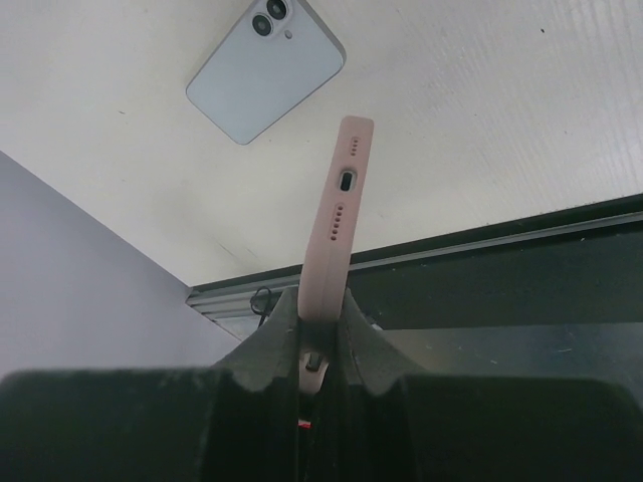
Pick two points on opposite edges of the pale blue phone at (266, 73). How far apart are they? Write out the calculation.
True size ≈ 7.0 cm
Opposite edges: (231, 30), (294, 106)
Size in the image = √((294 − 231)² + (106 − 30)²) = 99 px
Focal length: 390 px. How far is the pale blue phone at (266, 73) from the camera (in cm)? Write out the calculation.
Distance = focal length × true size / size in the image = 390 × 7.0 / 99 = 27.6 cm
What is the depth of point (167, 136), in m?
0.406
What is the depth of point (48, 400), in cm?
3.2
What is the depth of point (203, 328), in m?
0.829
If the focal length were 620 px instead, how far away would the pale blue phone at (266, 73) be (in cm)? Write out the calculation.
Distance = focal length × true size / size in the image = 620 × 7.0 / 99 = 43.8 cm
